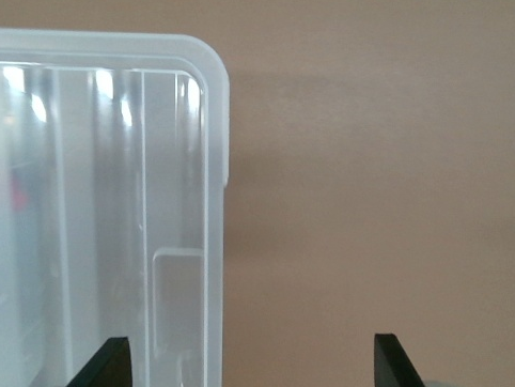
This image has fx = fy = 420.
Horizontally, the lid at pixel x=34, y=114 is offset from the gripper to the left.
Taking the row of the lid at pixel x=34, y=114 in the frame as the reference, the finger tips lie below it.
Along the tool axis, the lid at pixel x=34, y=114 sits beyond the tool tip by 0.151 m.
